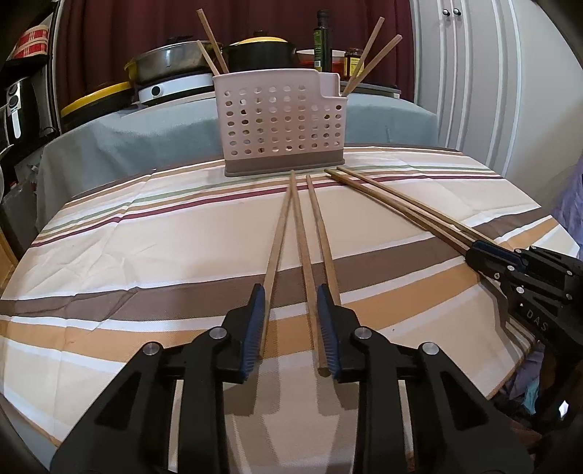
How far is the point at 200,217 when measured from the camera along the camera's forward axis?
0.225 meters

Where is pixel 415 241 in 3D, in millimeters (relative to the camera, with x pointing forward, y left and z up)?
(184, -113, -5)

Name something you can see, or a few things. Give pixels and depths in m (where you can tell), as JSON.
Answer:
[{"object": "grey-blue cover", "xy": [146, 135], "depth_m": 0.422}, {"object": "dark oil bottle", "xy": [323, 40]}, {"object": "yellow lid", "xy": [260, 40]}, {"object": "steel pan", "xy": [171, 60], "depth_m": 0.402}]

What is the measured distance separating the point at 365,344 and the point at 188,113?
582mm

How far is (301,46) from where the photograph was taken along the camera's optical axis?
76.5cm

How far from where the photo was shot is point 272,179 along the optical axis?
0.294 m

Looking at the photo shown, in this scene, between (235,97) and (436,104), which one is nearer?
(235,97)

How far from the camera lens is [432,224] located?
200 mm

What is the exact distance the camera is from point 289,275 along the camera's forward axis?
6.28 inches

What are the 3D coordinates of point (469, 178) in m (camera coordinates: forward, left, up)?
(0.324, -0.342, 0.112)

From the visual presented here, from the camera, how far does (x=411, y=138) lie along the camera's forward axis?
1.865 feet

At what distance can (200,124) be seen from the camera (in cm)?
45.0

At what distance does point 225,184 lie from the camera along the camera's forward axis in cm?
28.9

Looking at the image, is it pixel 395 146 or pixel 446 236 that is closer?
pixel 446 236

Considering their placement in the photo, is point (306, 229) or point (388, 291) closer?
point (388, 291)

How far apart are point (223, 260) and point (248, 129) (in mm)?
192

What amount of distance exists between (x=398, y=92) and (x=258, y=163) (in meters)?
0.585

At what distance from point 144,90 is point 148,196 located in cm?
46.1
